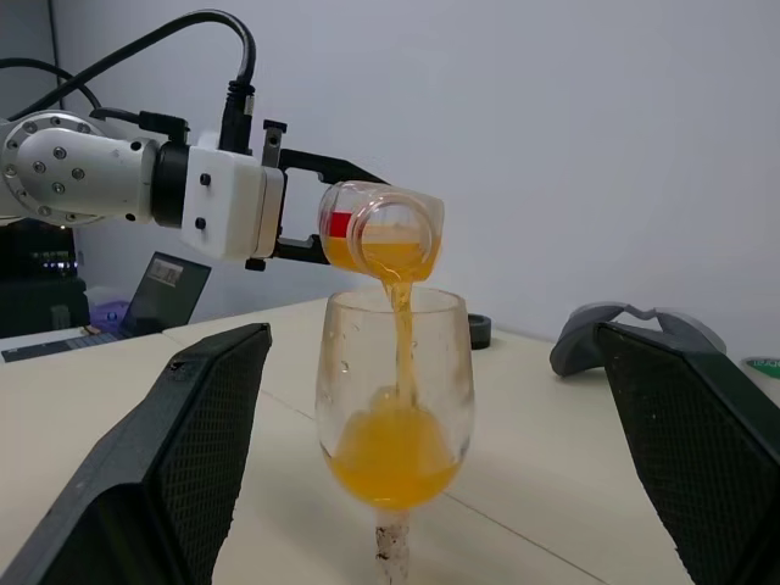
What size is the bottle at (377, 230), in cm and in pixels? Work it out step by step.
True size ≈ 5.8 cm
Edges: (320, 216), (439, 247)
Apparent size = √((439 − 320)² + (247 − 216)²) = 123 px
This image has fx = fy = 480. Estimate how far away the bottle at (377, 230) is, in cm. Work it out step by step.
Distance from the camera = focal length × true size / apparent size = 480 × 5.8 / 123 = 22.6 cm
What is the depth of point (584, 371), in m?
0.535
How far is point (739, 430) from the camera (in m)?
0.062
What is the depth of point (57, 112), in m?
0.225
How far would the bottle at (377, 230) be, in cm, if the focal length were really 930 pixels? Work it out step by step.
Distance from the camera = focal length × true size / apparent size = 930 × 5.8 / 123 = 43.9 cm
